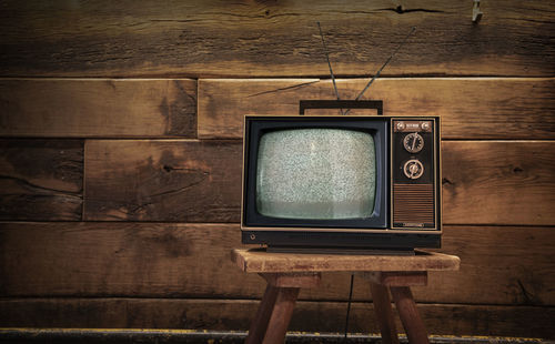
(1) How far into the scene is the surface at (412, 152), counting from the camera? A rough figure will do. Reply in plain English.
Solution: I'd estimate 103 centimeters.
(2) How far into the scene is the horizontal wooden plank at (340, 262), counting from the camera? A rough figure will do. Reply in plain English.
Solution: I'd estimate 96 centimeters.
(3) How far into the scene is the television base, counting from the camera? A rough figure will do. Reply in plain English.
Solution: I'd estimate 104 centimeters.
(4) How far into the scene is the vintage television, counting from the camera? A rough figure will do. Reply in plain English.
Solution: I'd estimate 105 centimeters.
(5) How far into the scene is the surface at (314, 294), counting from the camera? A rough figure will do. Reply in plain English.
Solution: I'd estimate 147 centimeters.
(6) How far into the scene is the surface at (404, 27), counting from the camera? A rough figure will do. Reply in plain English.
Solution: I'd estimate 152 centimeters.
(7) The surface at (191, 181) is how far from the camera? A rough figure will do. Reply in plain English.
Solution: Estimated at 150 centimeters.
